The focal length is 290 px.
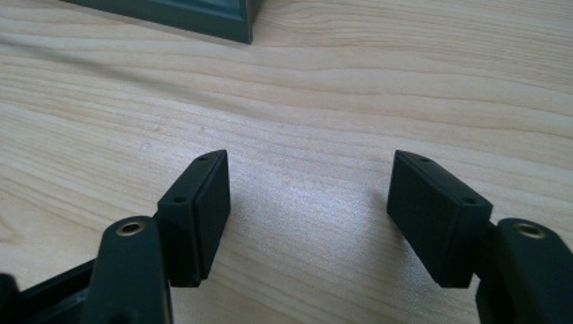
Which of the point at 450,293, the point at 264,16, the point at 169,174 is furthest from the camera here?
the point at 264,16

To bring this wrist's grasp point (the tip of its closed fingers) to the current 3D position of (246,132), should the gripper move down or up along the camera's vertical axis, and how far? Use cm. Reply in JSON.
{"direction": "up", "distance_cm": 1.8}

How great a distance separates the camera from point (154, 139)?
121mm

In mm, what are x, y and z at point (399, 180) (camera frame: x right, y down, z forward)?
(33, 5, 86)

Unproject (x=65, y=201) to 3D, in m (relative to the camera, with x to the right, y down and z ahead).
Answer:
(-0.081, 0.015, 0.107)

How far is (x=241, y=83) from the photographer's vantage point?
0.14 m

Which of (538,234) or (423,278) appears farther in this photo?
(423,278)

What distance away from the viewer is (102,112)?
127 mm

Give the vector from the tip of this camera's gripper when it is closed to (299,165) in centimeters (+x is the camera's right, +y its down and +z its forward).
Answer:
(-0.4, -0.5, 0.2)

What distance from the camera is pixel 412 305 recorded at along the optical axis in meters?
0.09

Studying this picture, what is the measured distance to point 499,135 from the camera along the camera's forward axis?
121 mm

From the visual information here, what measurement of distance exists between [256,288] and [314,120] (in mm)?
69

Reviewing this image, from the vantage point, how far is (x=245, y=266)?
0.315 ft

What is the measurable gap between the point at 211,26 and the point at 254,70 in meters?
0.04

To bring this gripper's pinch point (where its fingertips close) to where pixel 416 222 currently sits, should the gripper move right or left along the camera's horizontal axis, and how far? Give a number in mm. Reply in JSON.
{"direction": "right", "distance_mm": 26}

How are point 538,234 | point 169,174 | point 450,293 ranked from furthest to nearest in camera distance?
point 169,174
point 450,293
point 538,234

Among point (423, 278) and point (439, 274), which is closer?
point (439, 274)

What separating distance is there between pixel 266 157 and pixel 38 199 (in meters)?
0.09

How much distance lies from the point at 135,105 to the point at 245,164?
5.8 cm

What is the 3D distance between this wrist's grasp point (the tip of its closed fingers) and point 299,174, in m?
0.004

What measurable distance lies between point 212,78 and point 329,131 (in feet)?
0.20

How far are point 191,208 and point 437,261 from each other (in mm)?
59

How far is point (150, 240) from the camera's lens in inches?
2.32

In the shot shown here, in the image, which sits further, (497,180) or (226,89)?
(226,89)

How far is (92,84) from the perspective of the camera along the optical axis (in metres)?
0.14

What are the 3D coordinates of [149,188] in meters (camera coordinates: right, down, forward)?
(-0.051, 0.010, 0.110)

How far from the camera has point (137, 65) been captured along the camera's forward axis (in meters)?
0.14
